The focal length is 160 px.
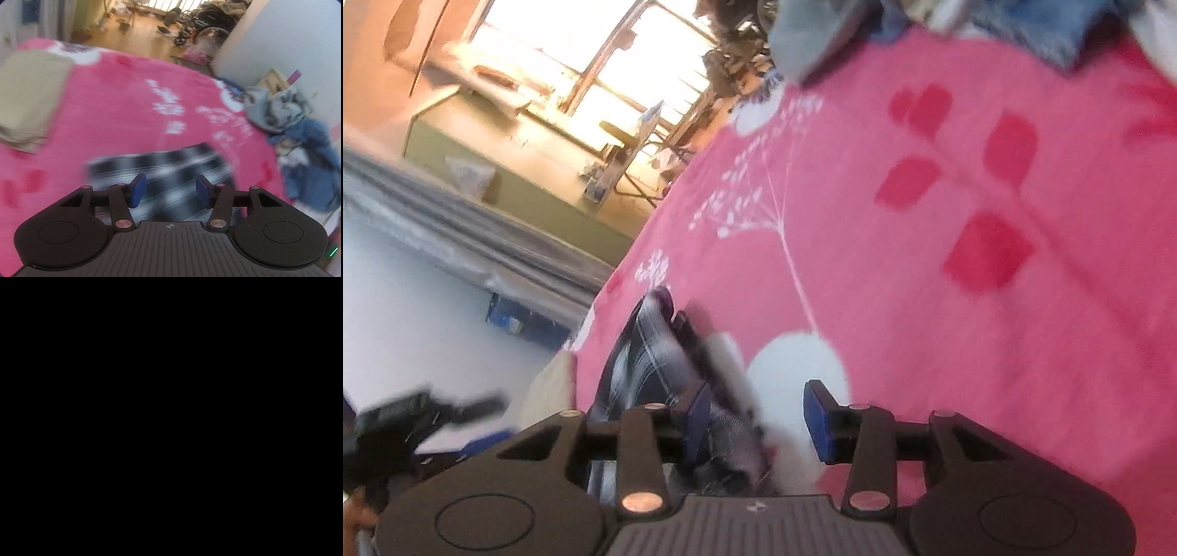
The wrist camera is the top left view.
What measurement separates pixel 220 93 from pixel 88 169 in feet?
1.493

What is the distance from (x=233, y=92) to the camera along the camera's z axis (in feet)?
1.797

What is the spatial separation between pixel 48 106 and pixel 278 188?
637 millimetres

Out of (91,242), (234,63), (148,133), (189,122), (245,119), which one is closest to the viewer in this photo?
(91,242)

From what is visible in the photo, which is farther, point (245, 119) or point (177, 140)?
point (245, 119)

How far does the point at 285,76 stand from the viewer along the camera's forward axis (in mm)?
1183

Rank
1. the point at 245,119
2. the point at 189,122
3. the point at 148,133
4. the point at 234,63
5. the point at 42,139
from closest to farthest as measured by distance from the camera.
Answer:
the point at 42,139 → the point at 148,133 → the point at 189,122 → the point at 245,119 → the point at 234,63

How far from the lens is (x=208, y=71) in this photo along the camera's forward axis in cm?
148.2

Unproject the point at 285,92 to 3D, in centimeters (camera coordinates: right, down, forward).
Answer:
(46.4, -19.9, 51.1)

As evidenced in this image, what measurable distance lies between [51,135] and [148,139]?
0.642 feet

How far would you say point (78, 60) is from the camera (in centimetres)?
34.6

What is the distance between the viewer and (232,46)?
1218mm

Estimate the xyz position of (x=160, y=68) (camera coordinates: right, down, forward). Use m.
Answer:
(-0.032, -0.217, 0.447)

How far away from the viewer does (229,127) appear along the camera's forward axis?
1.436 feet

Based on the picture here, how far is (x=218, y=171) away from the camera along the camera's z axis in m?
0.295

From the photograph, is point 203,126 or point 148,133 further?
point 203,126

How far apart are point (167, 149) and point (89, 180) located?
0.162 meters

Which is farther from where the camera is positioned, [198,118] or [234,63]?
[234,63]

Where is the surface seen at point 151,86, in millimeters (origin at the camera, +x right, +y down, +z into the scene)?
(-49, -140, 394)

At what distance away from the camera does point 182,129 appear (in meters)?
0.363

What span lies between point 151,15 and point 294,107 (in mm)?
2635

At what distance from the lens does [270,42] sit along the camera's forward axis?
1016 mm

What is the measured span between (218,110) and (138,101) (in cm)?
23.7
